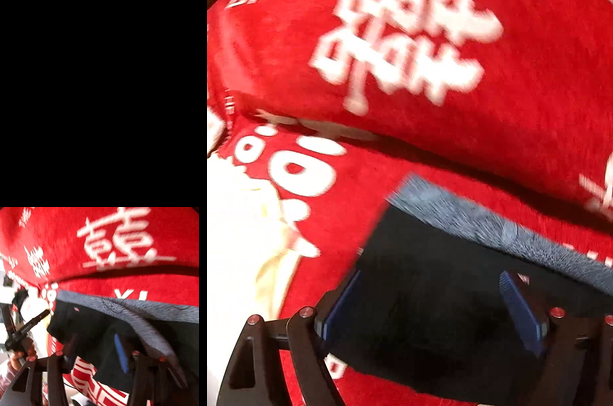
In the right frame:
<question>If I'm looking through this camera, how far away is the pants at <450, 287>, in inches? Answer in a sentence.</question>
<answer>The pants at <450, 287> appears at a camera distance of 6.8 inches.</answer>
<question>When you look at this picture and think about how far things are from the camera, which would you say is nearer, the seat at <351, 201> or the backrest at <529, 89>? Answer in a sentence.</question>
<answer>Measured from the camera, the closer of the seat at <351, 201> and the backrest at <529, 89> is the backrest.</answer>
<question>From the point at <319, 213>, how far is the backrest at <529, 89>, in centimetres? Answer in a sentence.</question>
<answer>From the point at <319, 213> to the backrest at <529, 89> it is 26.7 centimetres.</answer>
